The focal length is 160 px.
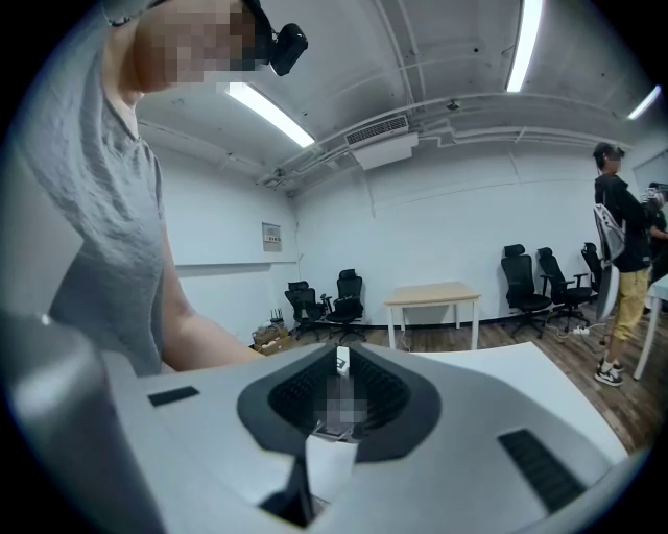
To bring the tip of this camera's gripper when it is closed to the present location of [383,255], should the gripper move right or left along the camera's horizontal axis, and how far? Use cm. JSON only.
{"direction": "right", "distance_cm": 77.8}

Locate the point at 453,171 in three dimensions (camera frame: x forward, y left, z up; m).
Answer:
(1.868, -1.810, 1.436)

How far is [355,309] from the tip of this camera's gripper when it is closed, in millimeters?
2323

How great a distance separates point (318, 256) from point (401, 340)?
2.024 metres

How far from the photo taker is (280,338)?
2315mm

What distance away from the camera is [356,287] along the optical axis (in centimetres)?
251.0

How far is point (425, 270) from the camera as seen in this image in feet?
7.110

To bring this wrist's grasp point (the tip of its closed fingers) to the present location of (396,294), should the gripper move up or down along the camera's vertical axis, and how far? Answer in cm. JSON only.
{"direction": "down", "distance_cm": 30.6}

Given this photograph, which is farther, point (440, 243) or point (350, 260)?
point (350, 260)

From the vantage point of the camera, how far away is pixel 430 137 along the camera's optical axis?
1.549 m

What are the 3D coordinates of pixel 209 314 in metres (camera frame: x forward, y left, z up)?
(1.716, 1.672, -0.656)

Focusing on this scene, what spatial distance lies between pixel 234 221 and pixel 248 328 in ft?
5.423

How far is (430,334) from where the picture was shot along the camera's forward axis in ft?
6.346

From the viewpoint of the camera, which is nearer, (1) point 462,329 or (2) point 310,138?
(2) point 310,138

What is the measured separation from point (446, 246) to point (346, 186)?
6.451 ft

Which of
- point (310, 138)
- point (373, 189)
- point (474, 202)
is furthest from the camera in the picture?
point (373, 189)

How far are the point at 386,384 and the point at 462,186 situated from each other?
285.8cm

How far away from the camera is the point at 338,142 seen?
217.0cm

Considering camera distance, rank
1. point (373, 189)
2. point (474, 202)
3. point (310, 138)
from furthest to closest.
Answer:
1. point (373, 189)
2. point (474, 202)
3. point (310, 138)

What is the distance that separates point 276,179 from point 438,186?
2747mm

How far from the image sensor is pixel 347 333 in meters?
2.381

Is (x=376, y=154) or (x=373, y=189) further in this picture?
(x=373, y=189)

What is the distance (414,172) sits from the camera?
215.0 cm

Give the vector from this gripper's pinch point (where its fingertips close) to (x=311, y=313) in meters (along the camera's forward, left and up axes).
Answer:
(2.309, 0.368, -0.711)

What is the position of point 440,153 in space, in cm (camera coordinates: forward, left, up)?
(192.2, -168.4, 177.8)

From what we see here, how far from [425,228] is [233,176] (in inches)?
122.89

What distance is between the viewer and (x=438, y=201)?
2.021 meters
